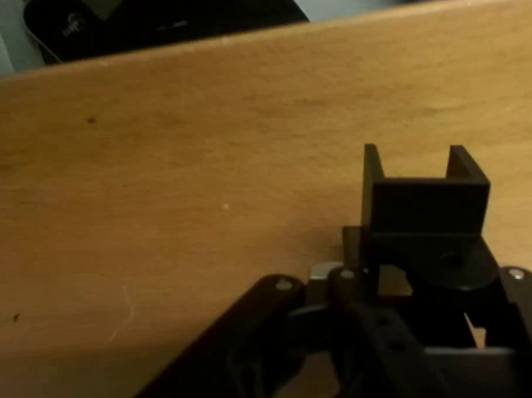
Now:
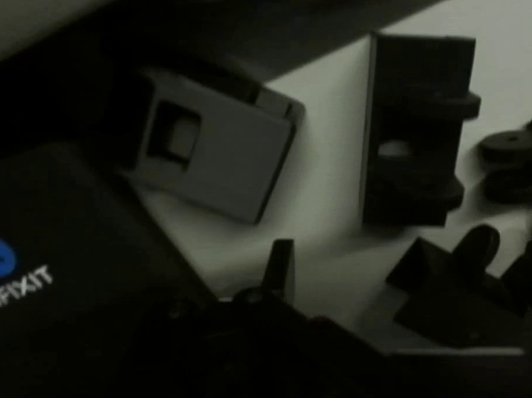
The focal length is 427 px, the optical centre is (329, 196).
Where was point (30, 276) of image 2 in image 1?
out of view
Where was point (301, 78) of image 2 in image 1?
out of view
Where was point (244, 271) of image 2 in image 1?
out of view
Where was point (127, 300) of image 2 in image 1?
out of view
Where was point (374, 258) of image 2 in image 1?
out of view
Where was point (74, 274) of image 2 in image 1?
out of view
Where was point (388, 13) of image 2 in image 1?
out of view
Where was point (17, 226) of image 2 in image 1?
out of view
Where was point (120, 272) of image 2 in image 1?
out of view
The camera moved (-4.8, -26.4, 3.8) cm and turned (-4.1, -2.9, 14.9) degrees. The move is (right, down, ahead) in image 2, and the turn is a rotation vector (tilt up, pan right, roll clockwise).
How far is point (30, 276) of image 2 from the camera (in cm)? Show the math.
Match in image 1: out of view, so can't triangulate
Depth ≈ 19.7 cm
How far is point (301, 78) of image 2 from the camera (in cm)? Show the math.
Match in image 1: out of view, so can't triangulate
Depth ≈ 18.7 cm
